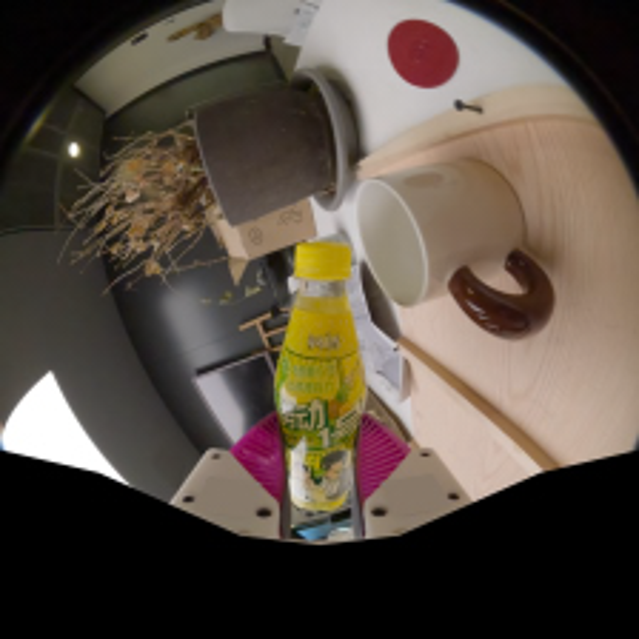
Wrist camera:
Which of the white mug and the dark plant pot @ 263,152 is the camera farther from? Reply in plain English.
The dark plant pot, I'd say.
